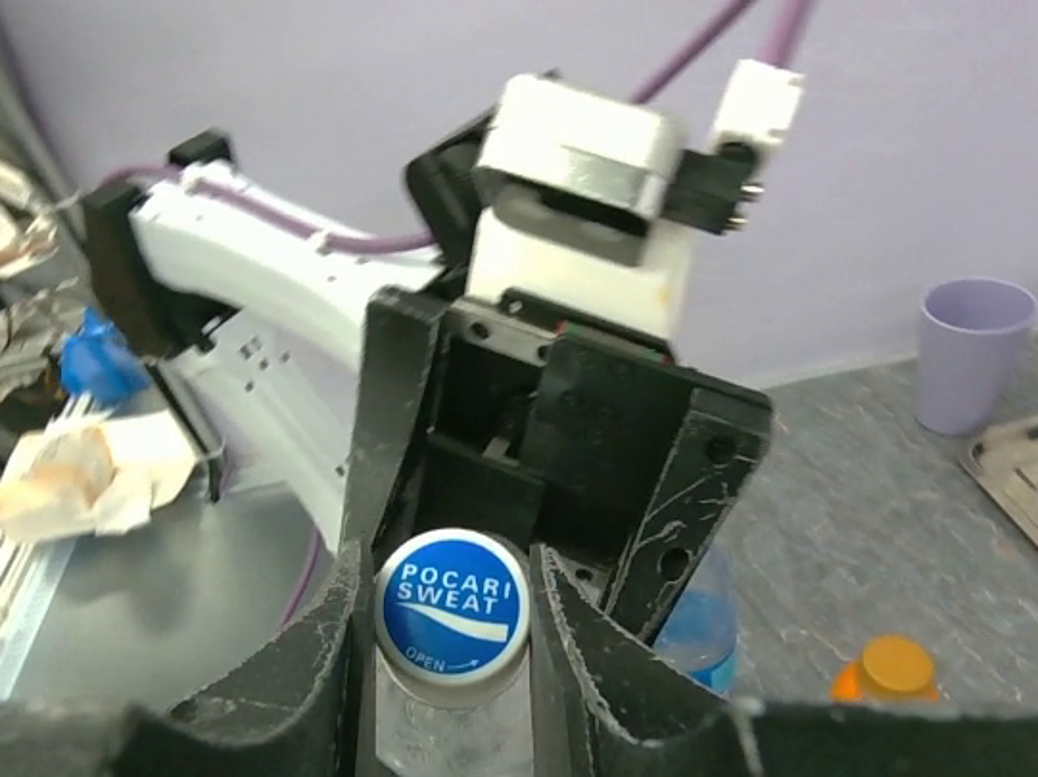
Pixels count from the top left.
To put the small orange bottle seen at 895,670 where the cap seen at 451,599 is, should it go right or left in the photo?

left

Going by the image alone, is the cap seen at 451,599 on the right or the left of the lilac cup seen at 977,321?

left

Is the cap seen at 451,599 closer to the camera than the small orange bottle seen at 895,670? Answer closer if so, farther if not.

closer

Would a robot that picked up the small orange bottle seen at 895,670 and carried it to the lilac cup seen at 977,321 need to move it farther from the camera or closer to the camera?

farther

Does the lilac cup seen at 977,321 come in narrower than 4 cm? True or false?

False.

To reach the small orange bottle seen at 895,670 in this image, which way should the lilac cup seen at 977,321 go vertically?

down

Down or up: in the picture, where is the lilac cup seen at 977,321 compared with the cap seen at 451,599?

up

